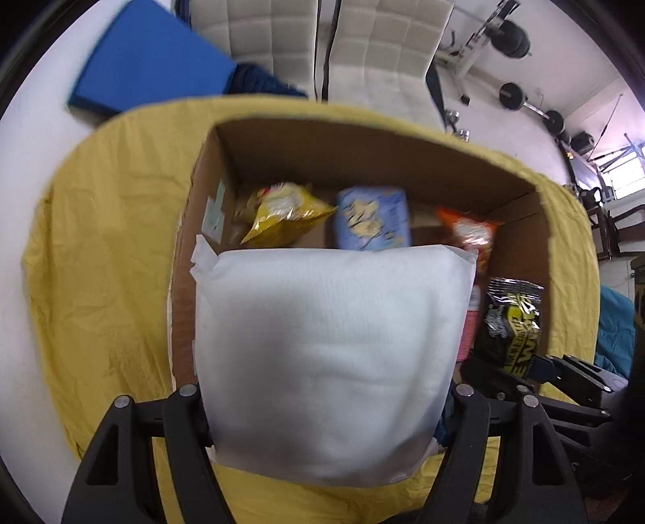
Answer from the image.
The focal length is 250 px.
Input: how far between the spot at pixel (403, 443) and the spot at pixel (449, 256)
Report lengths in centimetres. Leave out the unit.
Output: 6.9
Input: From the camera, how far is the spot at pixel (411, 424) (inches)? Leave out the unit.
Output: 2.8
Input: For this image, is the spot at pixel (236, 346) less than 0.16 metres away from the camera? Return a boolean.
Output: True
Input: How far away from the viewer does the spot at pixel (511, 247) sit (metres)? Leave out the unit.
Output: 0.239
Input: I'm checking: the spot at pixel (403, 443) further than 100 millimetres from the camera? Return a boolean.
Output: False
